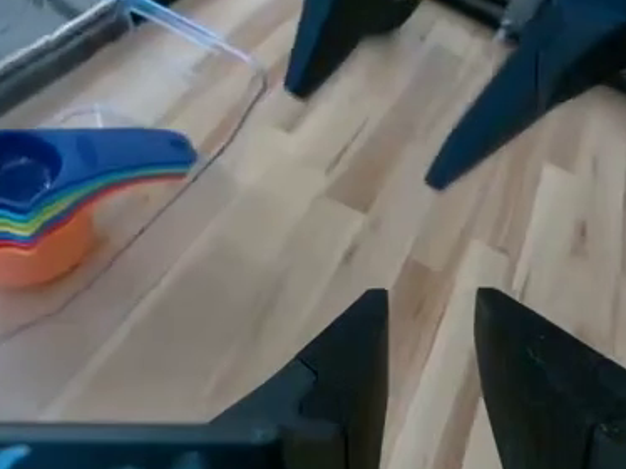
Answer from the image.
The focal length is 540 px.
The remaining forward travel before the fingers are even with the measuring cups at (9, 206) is 17 centimeters.
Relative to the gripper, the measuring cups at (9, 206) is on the left.
